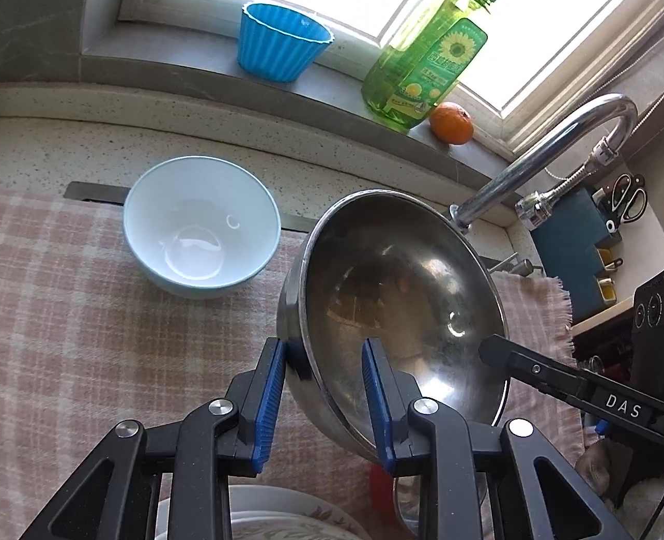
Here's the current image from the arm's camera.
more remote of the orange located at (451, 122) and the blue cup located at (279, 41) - the orange
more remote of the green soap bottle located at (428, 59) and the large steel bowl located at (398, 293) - the green soap bottle
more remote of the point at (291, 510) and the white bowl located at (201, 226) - the white bowl located at (201, 226)
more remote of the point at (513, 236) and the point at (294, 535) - the point at (513, 236)
